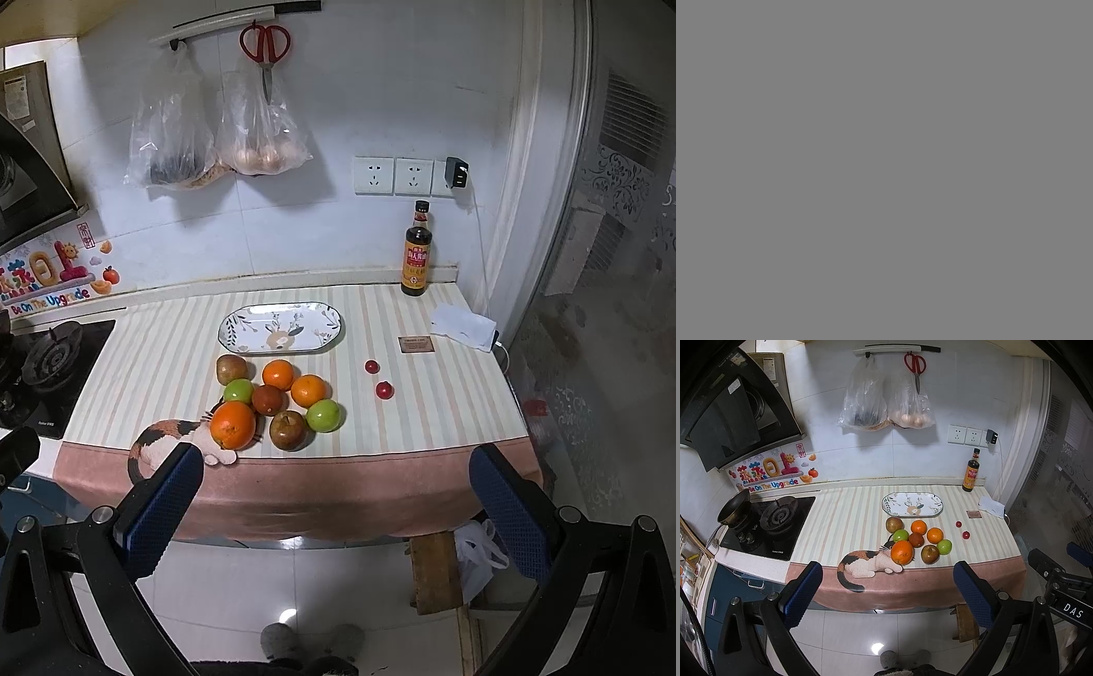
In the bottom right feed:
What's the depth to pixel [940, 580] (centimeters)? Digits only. 46.9
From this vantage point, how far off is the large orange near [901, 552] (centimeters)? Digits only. 48.4
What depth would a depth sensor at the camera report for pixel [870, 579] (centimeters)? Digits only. 48.9
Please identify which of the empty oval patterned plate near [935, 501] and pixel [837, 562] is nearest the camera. pixel [837, 562]
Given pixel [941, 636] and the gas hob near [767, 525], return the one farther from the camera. pixel [941, 636]
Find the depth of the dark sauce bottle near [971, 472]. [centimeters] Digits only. 68.8
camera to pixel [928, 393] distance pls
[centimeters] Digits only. 48.5
